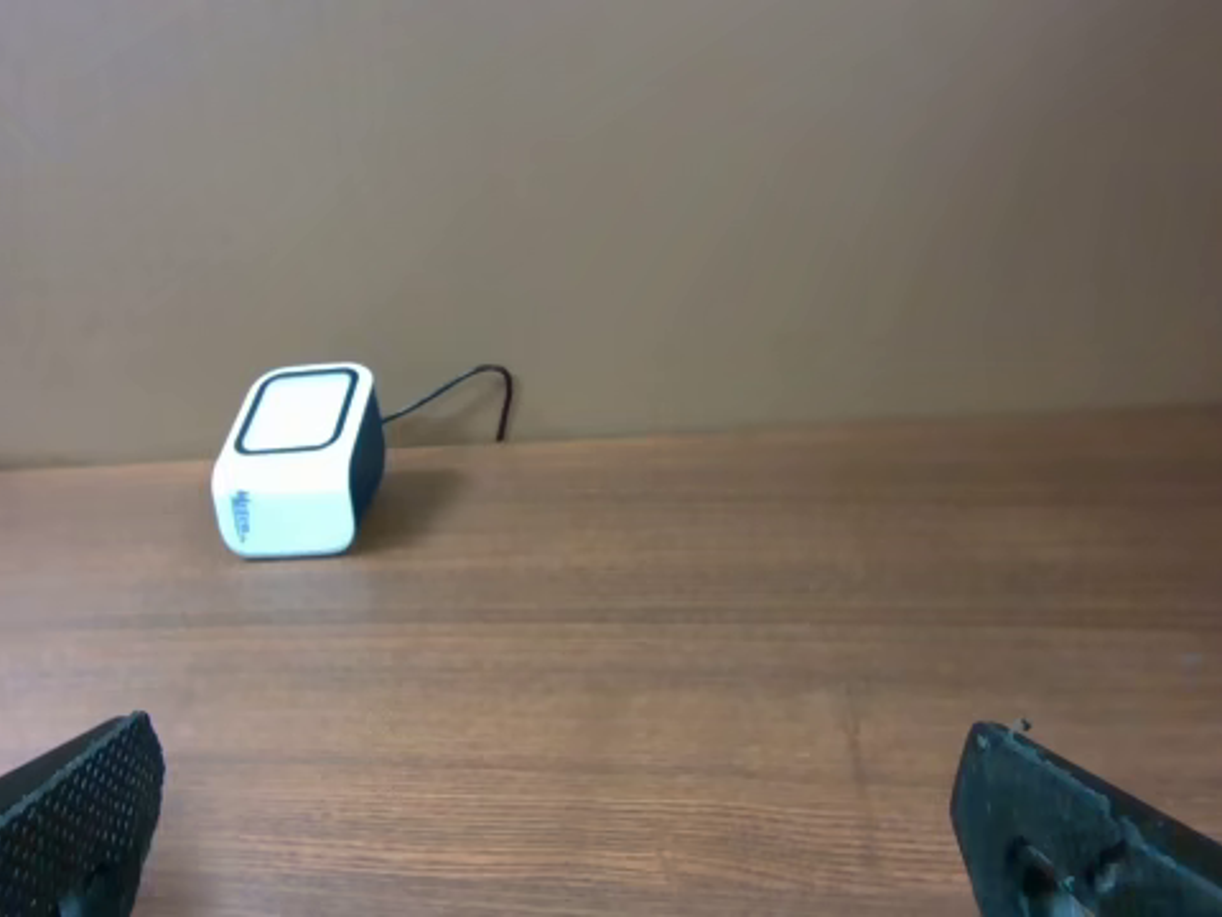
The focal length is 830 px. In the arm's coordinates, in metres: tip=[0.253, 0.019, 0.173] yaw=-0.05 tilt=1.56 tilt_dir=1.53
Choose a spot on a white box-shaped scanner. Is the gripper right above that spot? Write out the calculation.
White box-shaped scanner: at (301, 454)
Going straight down, the gripper lands: below the image
Gap right in the image ≈ -0.174 m
Gap up in the image ≈ 0.383 m
Image right, in the arm's axes = (cos(yaw), sin(yaw)) = (cos(-0.05), sin(-0.05)) = (0.999, -0.050)
Image up, in the arm's axes = (-sin(yaw), cos(yaw)) = (0.050, 0.999)
Move = gap right × image right + gap up × image up = -0.174 × (0.999, -0.050) + 0.383 × (0.050, 0.999) = (-0.155, 0.391) m
Target = tip + move = (0.253, 0.019) + (-0.155, 0.391) = (0.098, 0.410) m
Length of the move = √((-0.155)² + 0.391²) = 0.421 m
Lined up (within 0.02 m)? 0.421 ≥ 0.02, so no
